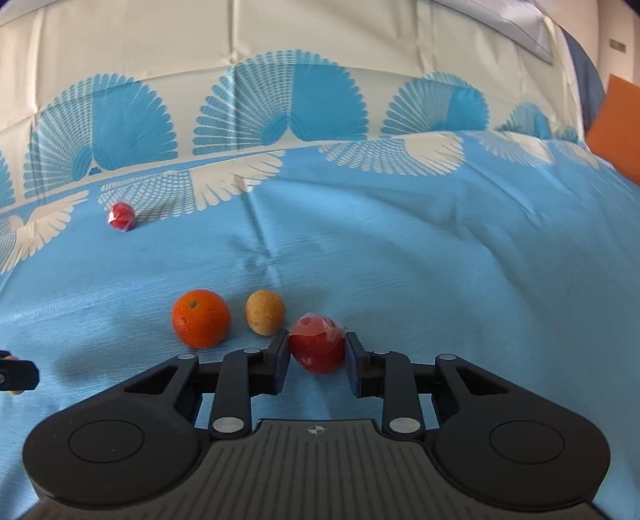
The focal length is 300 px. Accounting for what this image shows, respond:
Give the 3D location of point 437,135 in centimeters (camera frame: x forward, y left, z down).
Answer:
(44.1, -20.2, -22.2)

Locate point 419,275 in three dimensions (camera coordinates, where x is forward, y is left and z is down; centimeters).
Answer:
(21.1, -7.4, 0.6)

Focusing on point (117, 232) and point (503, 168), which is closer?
point (117, 232)

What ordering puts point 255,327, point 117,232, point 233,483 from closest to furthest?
point 233,483
point 255,327
point 117,232

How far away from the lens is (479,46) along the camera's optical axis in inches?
16.62

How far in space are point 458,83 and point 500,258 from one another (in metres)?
0.427

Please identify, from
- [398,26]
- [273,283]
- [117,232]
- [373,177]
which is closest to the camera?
[273,283]

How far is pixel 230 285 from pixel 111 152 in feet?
1.057

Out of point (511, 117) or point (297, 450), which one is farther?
point (511, 117)

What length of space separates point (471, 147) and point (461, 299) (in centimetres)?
36.2

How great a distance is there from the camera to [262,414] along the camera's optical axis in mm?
139

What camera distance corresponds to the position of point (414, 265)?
220 mm

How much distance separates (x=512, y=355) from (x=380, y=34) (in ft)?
1.612

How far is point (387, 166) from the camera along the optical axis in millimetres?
366

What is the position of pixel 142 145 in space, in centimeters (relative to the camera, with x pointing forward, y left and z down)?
(35.0, 25.1, -17.5)

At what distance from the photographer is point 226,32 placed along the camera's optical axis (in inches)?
12.32

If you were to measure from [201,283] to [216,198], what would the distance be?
132 mm

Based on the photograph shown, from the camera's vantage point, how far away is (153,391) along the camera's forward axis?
0.074 m

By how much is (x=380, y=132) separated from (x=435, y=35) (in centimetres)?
23.8

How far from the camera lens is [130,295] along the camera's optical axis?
0.199 metres

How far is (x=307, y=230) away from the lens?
0.256m

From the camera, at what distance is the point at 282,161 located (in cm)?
37.3
